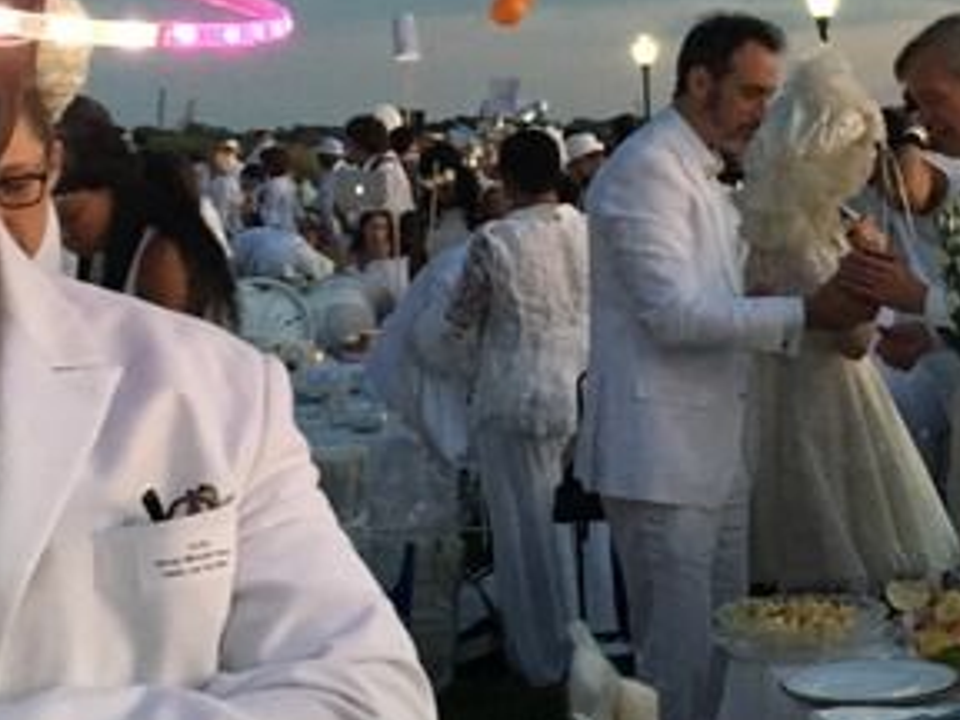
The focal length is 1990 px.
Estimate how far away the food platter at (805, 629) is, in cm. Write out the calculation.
Opposite edges: (718, 629), (890, 629)
Real size ≈ 38.4 cm
Size in pixels = 890 − 718 = 172 px
Depth = focal length × real size / size in pixels = 1990 × 38.4 / 172 = 444.3 cm
